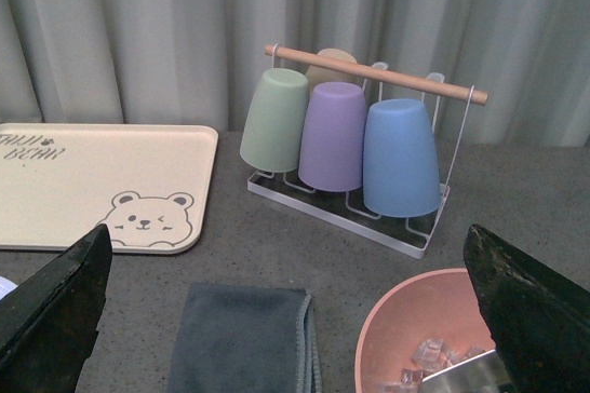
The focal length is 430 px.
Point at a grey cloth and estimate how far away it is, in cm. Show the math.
Position in the image: (244, 340)
Edge pixels: (176, 337), (314, 337)
Size in the image = 314 − 176 = 138 px
Actual size ≈ 12.2 cm
Depth = focal length × actual size / size in the image = 430 × 12.2 / 138 = 38.0 cm
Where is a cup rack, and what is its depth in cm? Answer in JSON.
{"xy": [383, 75], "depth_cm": 46.8}
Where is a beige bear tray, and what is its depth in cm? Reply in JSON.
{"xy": [51, 183], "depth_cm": 59.0}
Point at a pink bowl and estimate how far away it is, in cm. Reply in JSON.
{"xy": [428, 329], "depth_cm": 33.4}
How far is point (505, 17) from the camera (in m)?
0.61
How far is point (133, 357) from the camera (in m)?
0.37
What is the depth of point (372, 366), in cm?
29.4
